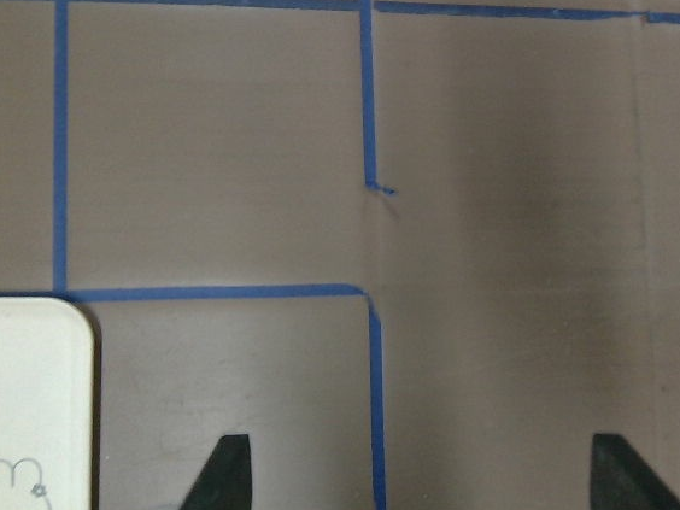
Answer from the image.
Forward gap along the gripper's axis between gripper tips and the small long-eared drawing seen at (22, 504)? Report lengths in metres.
0.24
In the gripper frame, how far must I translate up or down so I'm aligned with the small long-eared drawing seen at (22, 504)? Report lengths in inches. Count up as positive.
-7
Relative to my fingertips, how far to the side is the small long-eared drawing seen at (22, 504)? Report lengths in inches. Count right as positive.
-11
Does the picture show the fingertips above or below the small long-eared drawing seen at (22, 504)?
above
